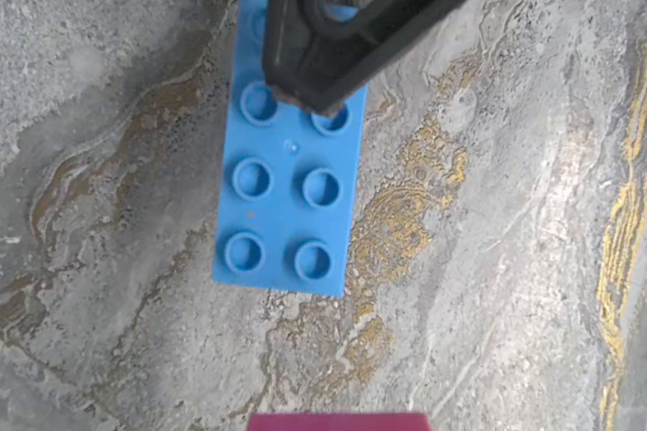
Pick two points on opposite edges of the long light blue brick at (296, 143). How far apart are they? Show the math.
True size ≈ 3.1 cm
Edges: (225, 136), (359, 150)
Size in the image = √((359 - 225)² + (150 - 136)²) = 135 px
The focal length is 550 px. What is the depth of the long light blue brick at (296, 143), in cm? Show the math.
Depth = focal length · true size / size in the image = 550 · 3.1 / 135 = 12.6 cm
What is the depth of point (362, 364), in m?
0.213
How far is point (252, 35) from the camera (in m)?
0.126
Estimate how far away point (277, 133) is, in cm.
12.5
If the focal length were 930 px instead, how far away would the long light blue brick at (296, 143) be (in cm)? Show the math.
Depth = focal length · true size / size in the image = 930 · 3.1 / 135 = 21.4 cm
